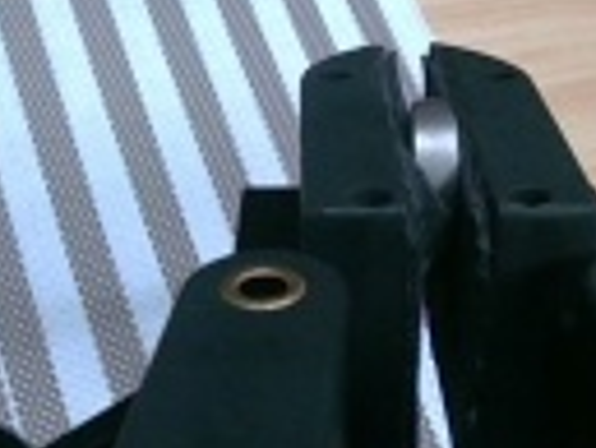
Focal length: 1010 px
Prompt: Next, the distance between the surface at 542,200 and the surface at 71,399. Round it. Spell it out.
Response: seven inches

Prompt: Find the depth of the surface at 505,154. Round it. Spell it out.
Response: four inches

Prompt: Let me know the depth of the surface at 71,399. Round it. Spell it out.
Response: ten inches

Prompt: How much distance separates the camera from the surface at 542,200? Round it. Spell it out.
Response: three inches

